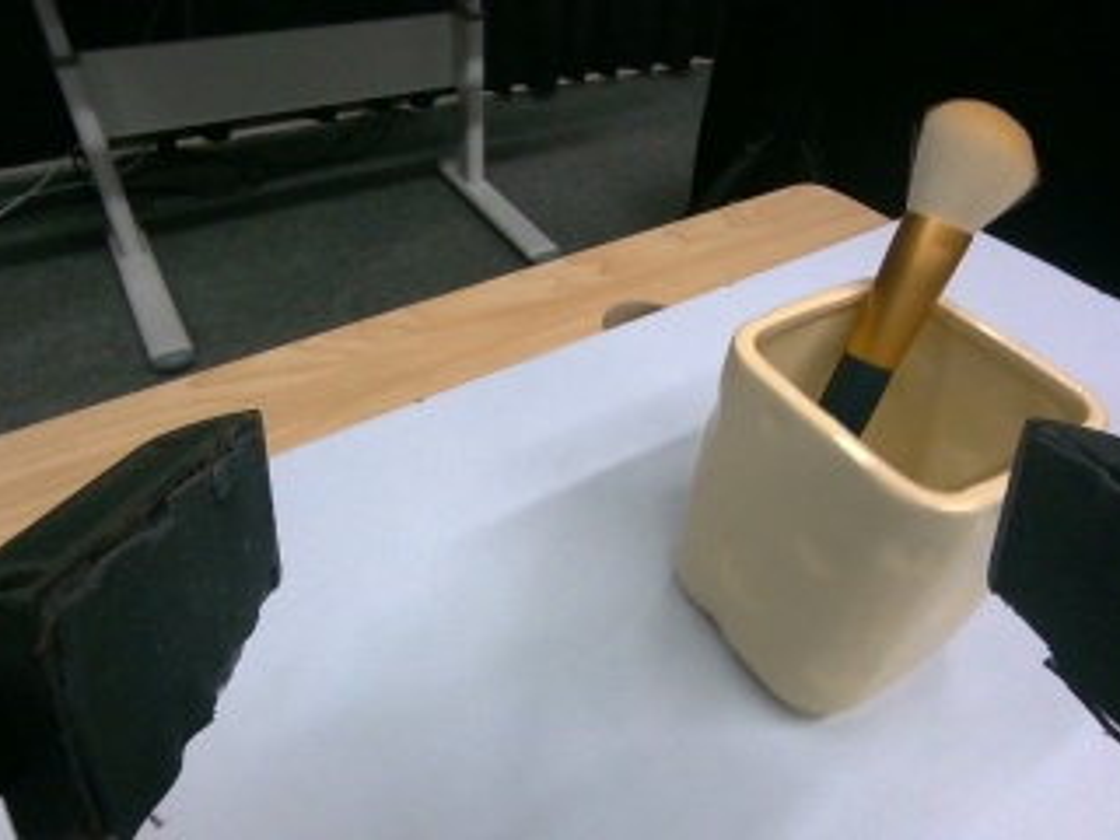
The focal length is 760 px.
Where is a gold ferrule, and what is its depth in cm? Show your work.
Position in the image: (932, 243)
Endpoints: (870, 362), (940, 221)
Size in the image = √((940 - 870)² + (362 - 221)²) = 157 px
True size ≈ 4.5 cm
Depth = focal length × true size / size in the image = 760 × 4.5 / 157 = 21.8 cm
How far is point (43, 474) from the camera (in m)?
0.331
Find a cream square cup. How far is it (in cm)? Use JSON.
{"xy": [834, 551], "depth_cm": 20.0}
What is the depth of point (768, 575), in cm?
22.8
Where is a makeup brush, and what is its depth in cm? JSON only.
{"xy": [974, 176], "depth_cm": 21.1}
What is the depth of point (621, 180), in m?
1.947
